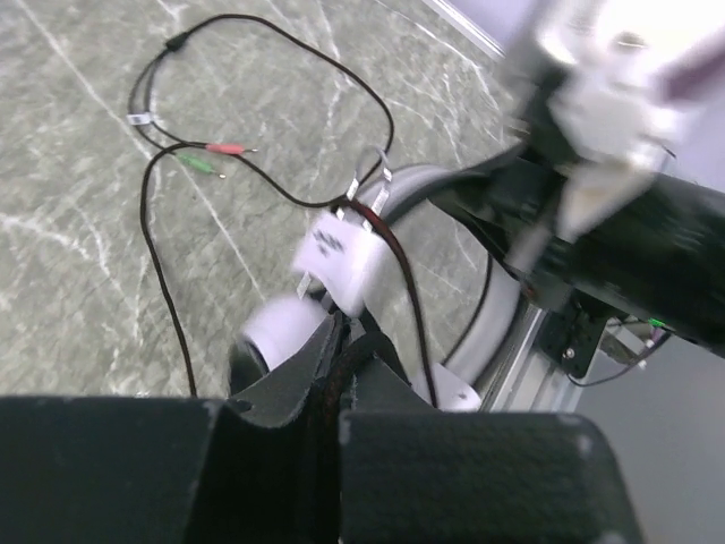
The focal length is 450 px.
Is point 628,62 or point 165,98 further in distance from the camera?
point 165,98

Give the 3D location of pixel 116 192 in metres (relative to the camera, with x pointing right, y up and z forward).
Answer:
(-0.227, 0.077, 0.407)

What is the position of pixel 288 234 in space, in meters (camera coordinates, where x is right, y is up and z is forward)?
(-0.073, 0.041, 0.445)

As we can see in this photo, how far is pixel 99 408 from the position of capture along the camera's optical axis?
0.034m

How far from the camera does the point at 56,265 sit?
14.85 inches

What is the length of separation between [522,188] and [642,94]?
6.0 centimetres

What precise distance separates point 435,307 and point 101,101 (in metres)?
0.390

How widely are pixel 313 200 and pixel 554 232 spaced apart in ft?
1.086

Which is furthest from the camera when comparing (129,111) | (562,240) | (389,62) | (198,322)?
(389,62)

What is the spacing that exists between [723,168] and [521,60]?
69.6cm

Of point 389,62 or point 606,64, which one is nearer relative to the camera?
point 606,64

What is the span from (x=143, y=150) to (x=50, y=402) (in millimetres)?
451

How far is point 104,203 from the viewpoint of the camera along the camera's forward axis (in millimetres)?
401

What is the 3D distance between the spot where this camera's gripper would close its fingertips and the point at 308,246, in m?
0.066

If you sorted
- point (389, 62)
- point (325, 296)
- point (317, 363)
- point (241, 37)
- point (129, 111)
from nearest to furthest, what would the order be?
1. point (317, 363)
2. point (325, 296)
3. point (129, 111)
4. point (241, 37)
5. point (389, 62)

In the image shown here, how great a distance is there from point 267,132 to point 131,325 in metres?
0.235

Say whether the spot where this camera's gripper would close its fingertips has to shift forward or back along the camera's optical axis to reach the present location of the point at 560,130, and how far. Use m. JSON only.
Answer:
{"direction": "back", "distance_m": 0.032}

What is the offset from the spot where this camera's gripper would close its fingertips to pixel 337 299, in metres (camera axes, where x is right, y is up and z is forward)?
(-0.004, 0.007, 0.038)

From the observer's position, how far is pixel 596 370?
0.511m

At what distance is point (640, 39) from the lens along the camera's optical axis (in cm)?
10.5

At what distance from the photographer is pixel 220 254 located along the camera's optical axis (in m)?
0.420

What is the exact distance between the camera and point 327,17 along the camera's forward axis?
0.529 metres

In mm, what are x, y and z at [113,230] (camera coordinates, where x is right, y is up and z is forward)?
(-223, 40, 398)

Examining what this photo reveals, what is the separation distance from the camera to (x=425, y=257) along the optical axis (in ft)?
1.587

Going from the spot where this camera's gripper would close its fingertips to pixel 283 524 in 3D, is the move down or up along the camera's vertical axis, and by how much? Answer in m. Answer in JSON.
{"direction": "down", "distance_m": 0.017}

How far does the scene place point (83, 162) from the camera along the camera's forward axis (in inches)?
15.95

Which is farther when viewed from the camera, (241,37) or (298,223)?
(241,37)
